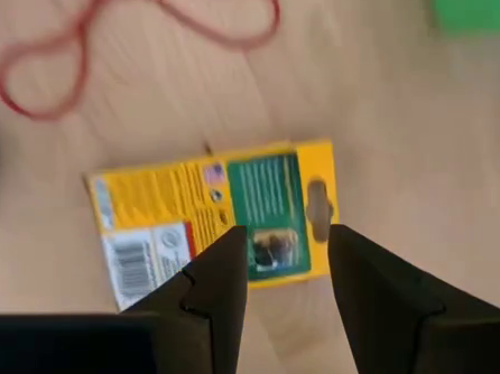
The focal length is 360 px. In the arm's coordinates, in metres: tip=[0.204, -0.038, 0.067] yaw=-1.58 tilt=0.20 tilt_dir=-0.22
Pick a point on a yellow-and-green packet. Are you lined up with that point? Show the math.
Yellow-and-green packet: pixel (216, 221)
Where the gripper would land: (267, 191)
Offset right in the image ≈ -0.025 m
Offset up in the image ≈ -0.014 m
Image right, in the arm's axes = (cos(yaw), sin(yaw)) = (cos(-1.58), sin(-1.58)) = (-0.009, -1.000)
Image up, in the arm's axes = (-sin(yaw), cos(yaw)) = (1.000, -0.009)
Move = offset right · image right + offset up · image up = -0.025 · (-0.009, -1.000) + (-0.014) · (1.000, -0.009) = (-0.014, 0.025) m
New position = tip + move = (0.204, -0.038) + (-0.014, 0.025) = (0.190, -0.013) m
Length of the move = √((-0.014)² + 0.025²) = 0.029 m
Lined up (within 0.02 m)? 0.029 ≥ 0.02, so no
